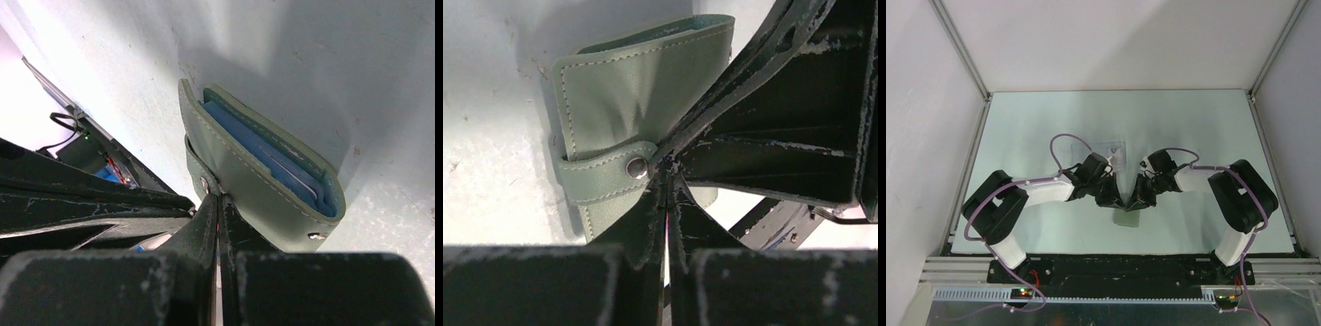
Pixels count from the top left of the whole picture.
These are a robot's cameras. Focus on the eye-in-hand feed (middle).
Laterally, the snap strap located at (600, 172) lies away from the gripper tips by 1 inch left.
